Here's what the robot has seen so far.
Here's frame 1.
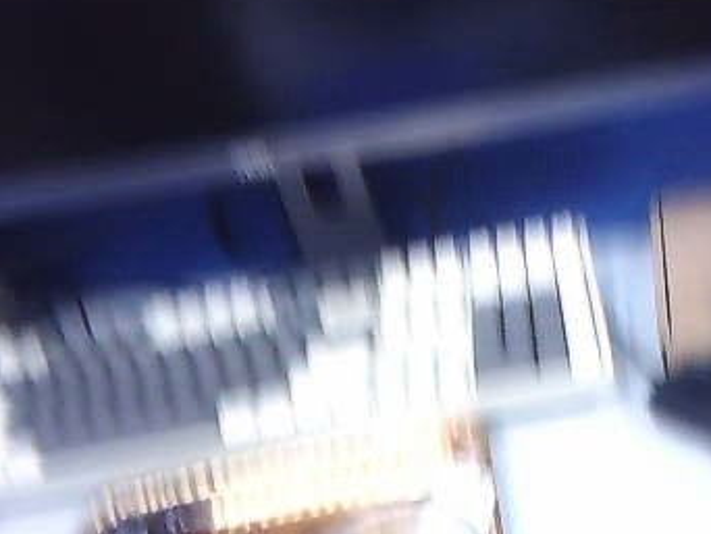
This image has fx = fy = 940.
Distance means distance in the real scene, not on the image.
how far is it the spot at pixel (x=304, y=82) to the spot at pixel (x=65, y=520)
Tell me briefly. 12.3 in
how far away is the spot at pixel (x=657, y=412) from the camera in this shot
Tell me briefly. 21.0 in.
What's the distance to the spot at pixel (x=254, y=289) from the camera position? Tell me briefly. I'd say 27.7 in.
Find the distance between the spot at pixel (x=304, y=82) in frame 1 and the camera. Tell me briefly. Approximately 22.0 in.
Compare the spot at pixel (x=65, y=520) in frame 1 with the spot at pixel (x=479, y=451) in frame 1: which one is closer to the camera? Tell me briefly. Should be the spot at pixel (x=479, y=451) in frame 1.
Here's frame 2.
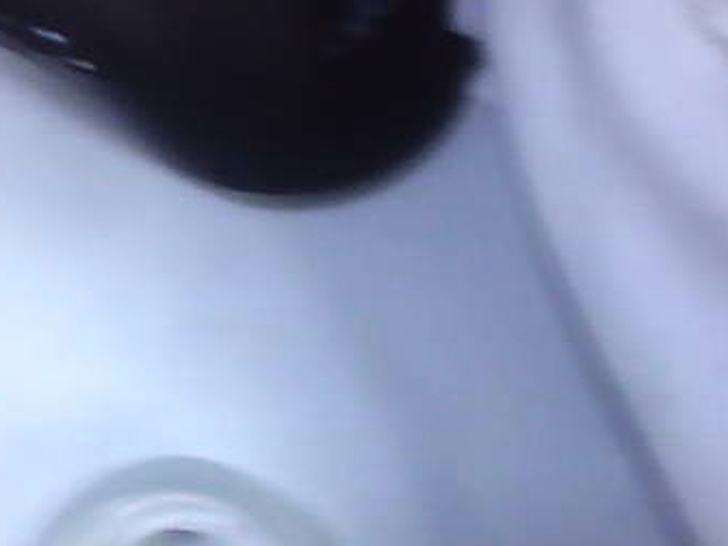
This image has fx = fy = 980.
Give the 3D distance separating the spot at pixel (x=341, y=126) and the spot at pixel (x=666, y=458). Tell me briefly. ~2.8 in
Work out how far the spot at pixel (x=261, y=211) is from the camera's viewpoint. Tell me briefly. Looks like 6.7 in.
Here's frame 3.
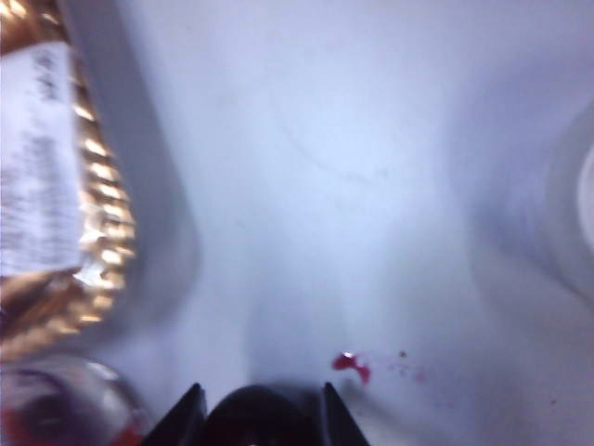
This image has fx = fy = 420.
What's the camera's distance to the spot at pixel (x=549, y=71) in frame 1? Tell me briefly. Estimated at 20.9 in.
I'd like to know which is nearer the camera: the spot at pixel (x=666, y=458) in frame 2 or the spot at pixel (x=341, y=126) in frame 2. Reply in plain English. The spot at pixel (x=666, y=458) in frame 2, by the look of it.
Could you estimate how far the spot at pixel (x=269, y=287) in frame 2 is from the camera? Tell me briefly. It's 6.5 in away.
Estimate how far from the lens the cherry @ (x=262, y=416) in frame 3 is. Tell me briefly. 3.7 in from the camera.
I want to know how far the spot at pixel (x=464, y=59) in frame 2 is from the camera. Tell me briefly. 6.6 in from the camera.
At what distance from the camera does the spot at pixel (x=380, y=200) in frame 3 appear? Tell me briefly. Depth: 4.2 in.
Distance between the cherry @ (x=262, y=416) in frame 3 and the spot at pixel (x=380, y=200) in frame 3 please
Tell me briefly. It's about 2.3 in.
